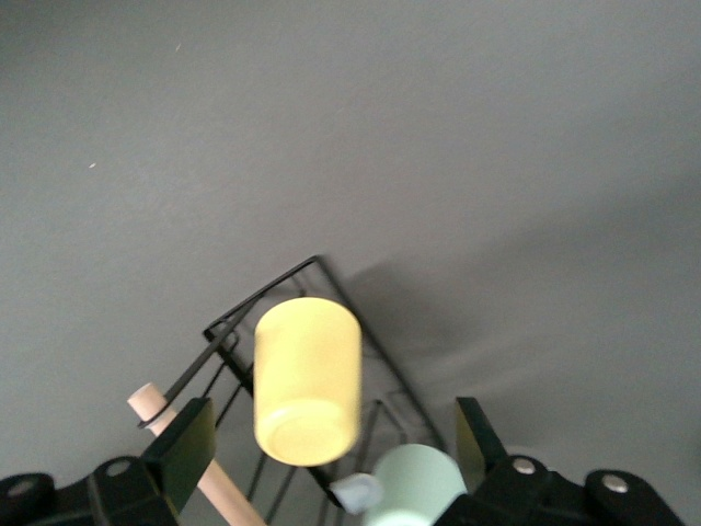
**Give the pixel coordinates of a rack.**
(274, 287)

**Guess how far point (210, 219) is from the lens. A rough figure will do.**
367 mm.

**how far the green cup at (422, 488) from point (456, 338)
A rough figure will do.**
134 mm.

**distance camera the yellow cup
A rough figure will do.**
238 mm.

